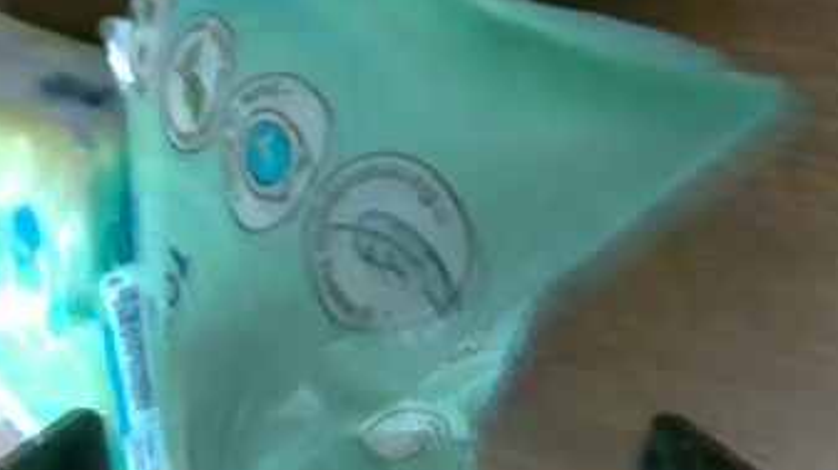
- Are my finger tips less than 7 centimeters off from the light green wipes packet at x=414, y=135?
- Yes
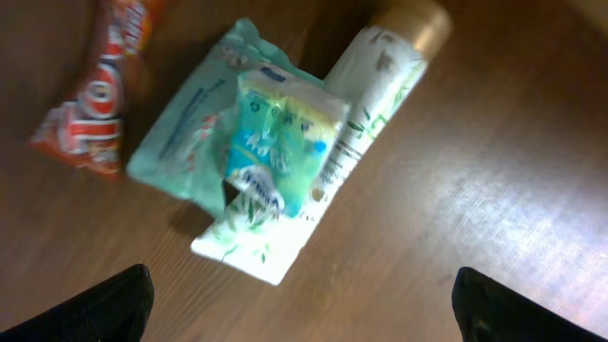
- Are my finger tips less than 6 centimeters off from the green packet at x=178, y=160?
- No
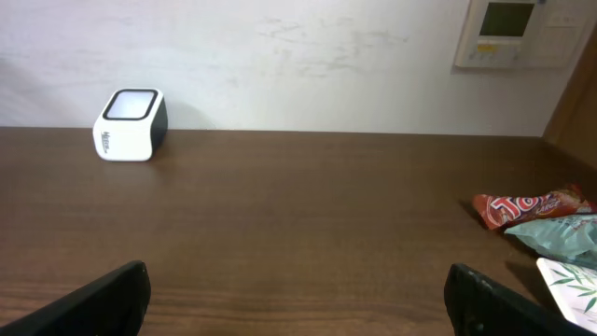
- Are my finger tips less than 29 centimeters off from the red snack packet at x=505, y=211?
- No
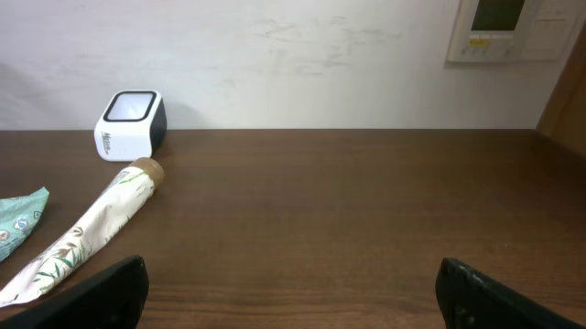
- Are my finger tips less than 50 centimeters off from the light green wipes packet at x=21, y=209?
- Yes
